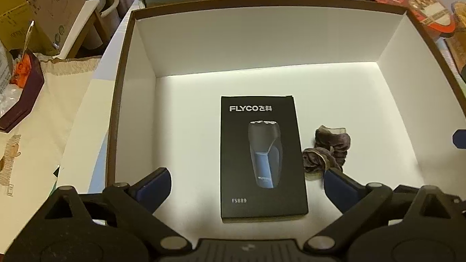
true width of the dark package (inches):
3
